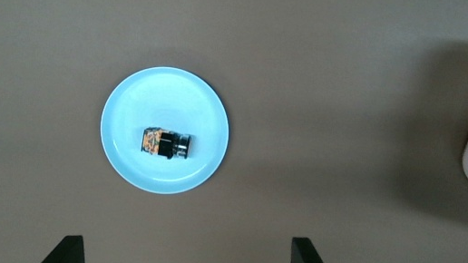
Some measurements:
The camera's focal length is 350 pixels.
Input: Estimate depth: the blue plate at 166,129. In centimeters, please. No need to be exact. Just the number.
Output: 52
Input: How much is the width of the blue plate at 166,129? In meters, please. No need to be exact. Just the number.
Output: 0.19
